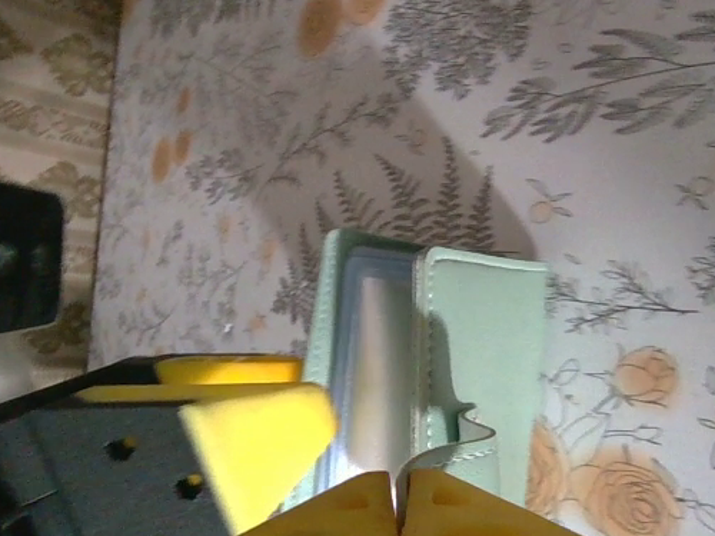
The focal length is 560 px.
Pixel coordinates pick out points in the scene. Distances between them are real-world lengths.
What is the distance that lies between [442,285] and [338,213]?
0.146 meters

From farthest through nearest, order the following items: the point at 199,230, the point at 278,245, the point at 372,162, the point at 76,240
the point at 76,240 > the point at 199,230 > the point at 278,245 > the point at 372,162

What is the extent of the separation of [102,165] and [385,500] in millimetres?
662

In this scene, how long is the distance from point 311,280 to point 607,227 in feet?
0.527

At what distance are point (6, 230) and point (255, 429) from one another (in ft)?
0.301

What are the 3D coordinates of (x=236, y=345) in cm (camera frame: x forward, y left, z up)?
(34.8, 7.4, -4.8)

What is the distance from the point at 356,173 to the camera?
275mm

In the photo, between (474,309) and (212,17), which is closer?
(474,309)

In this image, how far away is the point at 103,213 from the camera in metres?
0.578

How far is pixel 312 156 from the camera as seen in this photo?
0.306 metres

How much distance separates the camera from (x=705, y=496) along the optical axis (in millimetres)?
145

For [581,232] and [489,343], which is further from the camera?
[581,232]

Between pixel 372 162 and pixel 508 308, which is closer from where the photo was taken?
pixel 508 308

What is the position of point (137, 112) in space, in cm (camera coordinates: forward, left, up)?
(53.0, 20.1, 14.3)

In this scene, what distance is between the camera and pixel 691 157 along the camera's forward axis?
0.158 m

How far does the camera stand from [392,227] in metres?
0.252

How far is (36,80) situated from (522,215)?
59.9cm

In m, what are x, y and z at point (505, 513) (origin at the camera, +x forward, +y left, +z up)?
(0.072, -0.020, -0.033)

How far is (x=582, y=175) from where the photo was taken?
7.25 inches

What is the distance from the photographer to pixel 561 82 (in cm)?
19.4

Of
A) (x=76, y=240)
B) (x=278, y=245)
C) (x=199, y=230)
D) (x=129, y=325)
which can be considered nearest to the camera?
(x=278, y=245)

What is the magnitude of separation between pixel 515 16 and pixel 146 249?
365mm

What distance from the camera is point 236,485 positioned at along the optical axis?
0.416ft
